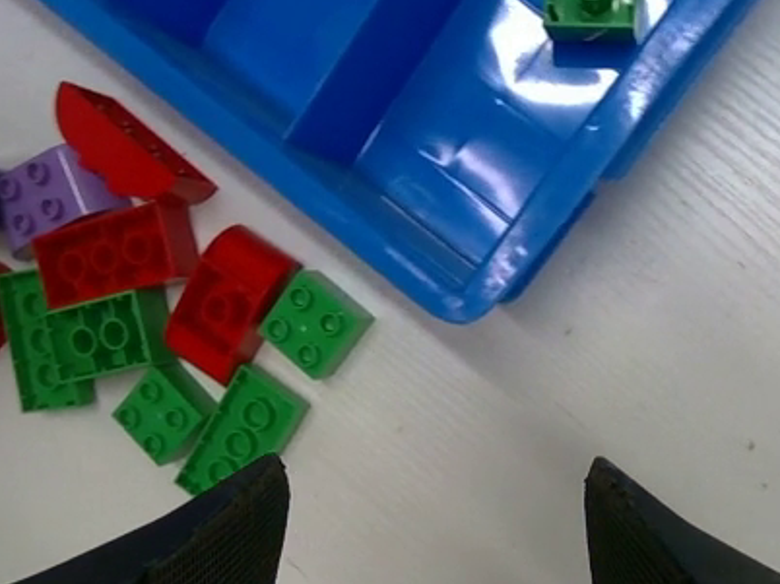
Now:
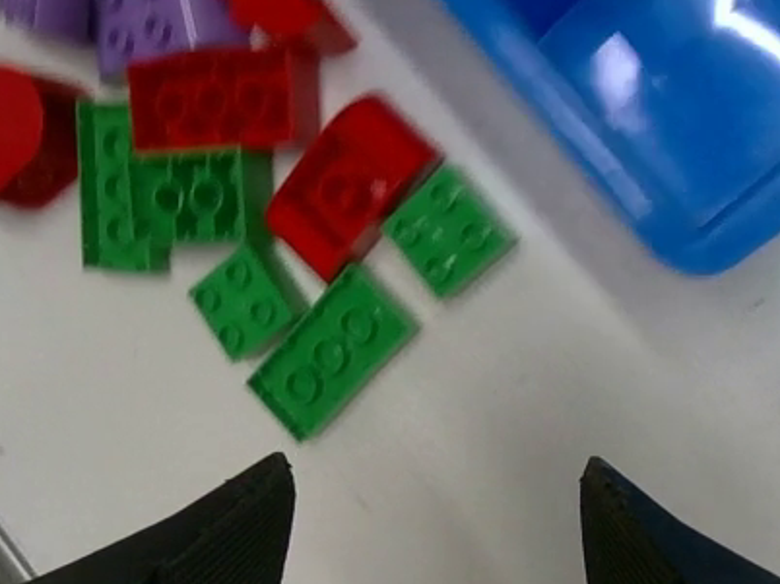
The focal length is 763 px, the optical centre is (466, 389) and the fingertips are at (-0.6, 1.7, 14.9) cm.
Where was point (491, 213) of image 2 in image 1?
[345, 302]
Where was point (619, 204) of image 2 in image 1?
[398, 286]
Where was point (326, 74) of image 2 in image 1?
[196, 218]
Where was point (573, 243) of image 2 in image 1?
[412, 314]
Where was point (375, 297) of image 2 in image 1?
[267, 389]
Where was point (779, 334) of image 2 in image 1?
[591, 350]
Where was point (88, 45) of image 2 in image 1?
out of view
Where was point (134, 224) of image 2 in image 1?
[59, 367]
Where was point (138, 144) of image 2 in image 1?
[51, 301]
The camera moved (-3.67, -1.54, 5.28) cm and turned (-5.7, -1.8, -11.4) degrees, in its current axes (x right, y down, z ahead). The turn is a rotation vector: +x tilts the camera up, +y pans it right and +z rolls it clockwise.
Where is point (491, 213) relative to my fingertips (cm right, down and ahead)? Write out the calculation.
In image 1: (345, 302)
Lens distortion: small
With the camera's turn undone = (345, 302) rotated by (5.7, 1.8, 11.4) degrees = (395, 205)
Shift in x = 395 - 491 = -96 px
Pixels from centre = 395 - 466 = -71 px
Depth = (focal length * move right - pixels from centre * move ahead) / shift = (763 * (-3.67) - (-71) * 5.28) / (-96) = (-2800.21 - (-374.88)) / (-96) = -2425.33 / (-96) = 25.3 cm
Right of the camera = (x - centre x) * depth / focal length = (491 - 466) * 25.3 / 763 = 0.8 cm
Down from the camera = (y - centre y) * depth / focal length = (213 - 389) * 25.3 / 763 = -5.8 cm
From the fingertips = (right, down, depth) - fingertips = (0.8, -5.8, 25.3) - (-0.6, 1.7, 14.9) = (1.4, -7.5, 10.4) cm
If I closed now, would that point be between the fingertips? no
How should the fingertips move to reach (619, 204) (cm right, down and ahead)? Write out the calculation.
In image 1: (398, 286)
Lens distortion: small
With the camera's turn undone = (398, 286) rotated by (5.7, 1.8, 11.4) degrees = (451, 199)
Shift in x = 451 - 619 = -168 px
Pixels from centre = 451 - 466 = -15 px
Depth = (focal length * move right - pixels from centre * move ahead) / shift = (763 * (-3.67) - (-15) * 5.28) / (-168) = (-2800.21 - (-79.2)) / (-168) = -2721.01 / (-168) = 16.2 cm
Right of the camera = (x - centre x) * depth / focal length = (619 - 466) * 16.2 / 763 = 3.2 cm
Down from the camera = (y - centre y) * depth / focal length = (204 - 389) * 16.2 / 763 = -3.9 cm
From the fingertips = (right, down, depth) - fingertips = (3.2, -3.9, 16.2) - (-0.6, 1.7, 14.9) = (3.8, -5.6, 1.3) cm
If I closed now, would that point be between the fingertips? no
